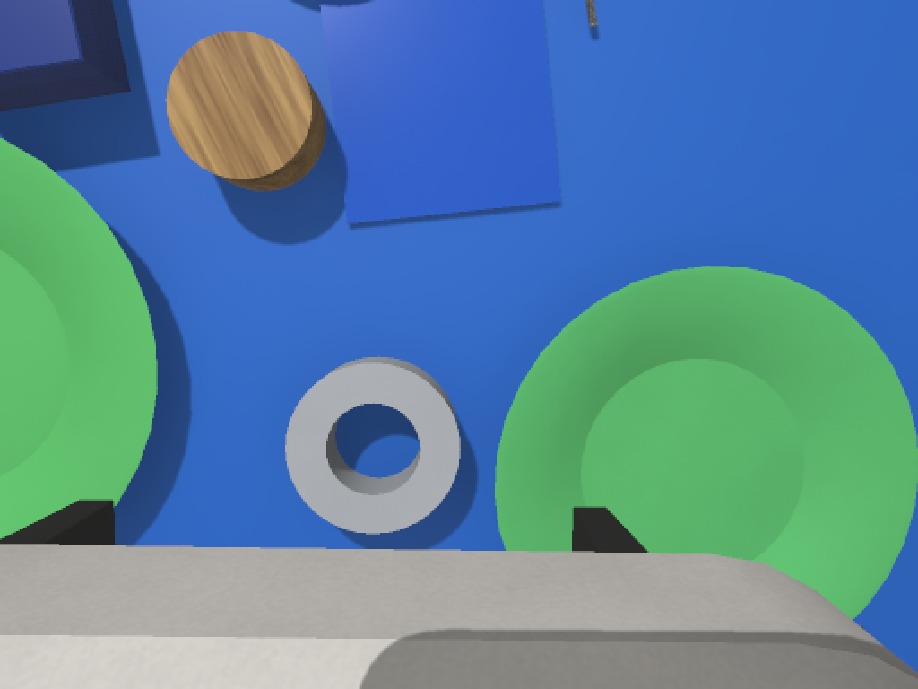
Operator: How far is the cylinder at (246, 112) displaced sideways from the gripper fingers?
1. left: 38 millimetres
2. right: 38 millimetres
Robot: 1. left: 38 millimetres
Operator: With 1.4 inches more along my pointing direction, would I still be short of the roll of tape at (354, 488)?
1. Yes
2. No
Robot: 1. Yes
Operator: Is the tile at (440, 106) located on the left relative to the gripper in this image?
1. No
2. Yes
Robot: 1. No
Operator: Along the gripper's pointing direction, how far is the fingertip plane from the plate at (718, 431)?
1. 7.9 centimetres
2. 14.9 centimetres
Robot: 1. 7.9 centimetres
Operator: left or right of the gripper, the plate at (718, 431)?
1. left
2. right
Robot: 2. right
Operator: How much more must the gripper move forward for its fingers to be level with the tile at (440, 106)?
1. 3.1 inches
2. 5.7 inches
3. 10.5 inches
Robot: 1. 3.1 inches
